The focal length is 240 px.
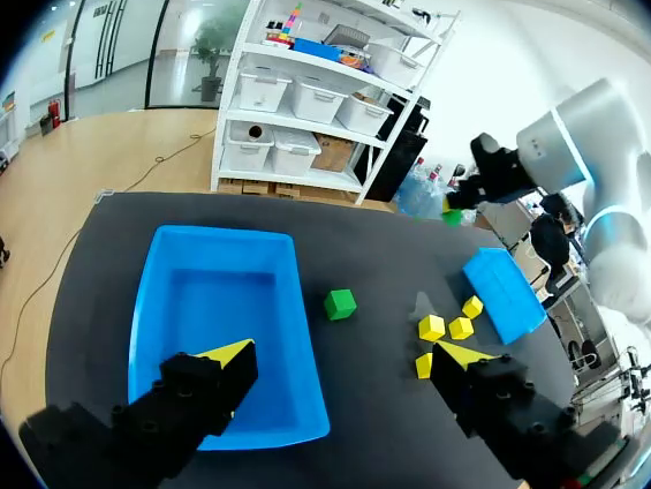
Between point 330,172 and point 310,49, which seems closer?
point 310,49

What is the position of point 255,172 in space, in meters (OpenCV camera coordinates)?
(-0.467, -0.476, 1.509)

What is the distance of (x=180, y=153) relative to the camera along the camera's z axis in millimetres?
1617

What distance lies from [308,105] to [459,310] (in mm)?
1335

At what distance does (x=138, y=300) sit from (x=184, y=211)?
0.720 ft

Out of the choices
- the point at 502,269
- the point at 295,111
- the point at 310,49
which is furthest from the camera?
the point at 295,111

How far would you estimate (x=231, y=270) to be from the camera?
0.311 meters

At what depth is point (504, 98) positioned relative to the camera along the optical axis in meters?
1.734

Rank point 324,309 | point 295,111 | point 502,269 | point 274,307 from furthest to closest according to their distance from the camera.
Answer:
point 295,111 → point 502,269 → point 324,309 → point 274,307

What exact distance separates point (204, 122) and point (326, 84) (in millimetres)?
1455

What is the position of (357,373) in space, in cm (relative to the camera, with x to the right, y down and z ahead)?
(3.9, 16.2, 27.5)

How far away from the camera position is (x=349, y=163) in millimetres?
2056

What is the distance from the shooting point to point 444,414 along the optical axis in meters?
0.254

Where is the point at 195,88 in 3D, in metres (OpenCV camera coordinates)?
(-1.603, -1.889, 2.170)

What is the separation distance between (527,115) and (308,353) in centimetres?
340.9

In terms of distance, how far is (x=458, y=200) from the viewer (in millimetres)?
345

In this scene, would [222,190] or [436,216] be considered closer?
[222,190]

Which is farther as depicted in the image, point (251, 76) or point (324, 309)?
point (251, 76)

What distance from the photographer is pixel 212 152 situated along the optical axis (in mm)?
1749

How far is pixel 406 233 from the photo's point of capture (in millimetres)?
530

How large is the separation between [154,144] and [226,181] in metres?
0.931

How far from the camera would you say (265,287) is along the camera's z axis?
0.316 m

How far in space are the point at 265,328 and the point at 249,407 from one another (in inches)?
3.94
